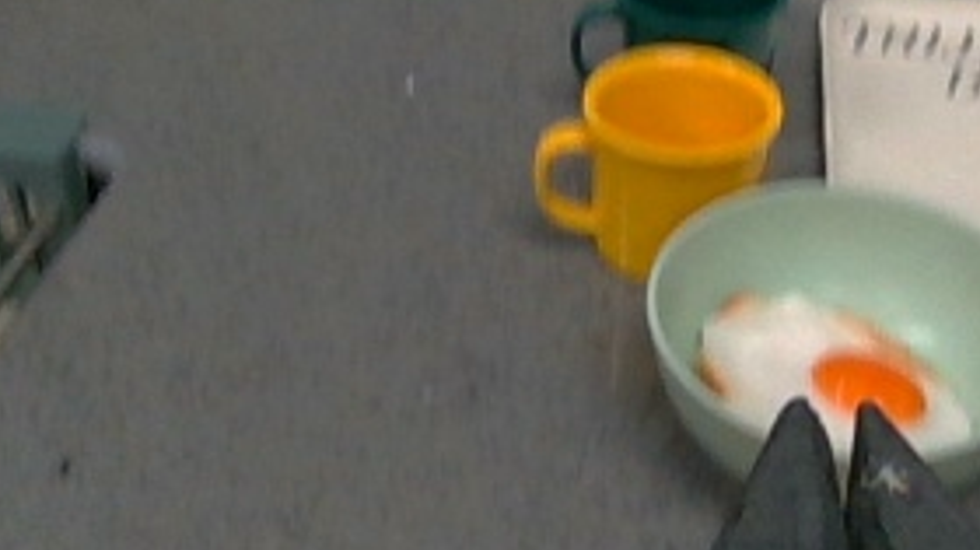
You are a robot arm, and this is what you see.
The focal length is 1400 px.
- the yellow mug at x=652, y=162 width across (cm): 9.0
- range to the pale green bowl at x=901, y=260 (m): 0.512
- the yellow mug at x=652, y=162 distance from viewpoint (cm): 51.9
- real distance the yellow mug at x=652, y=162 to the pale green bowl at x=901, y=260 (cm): 9.8
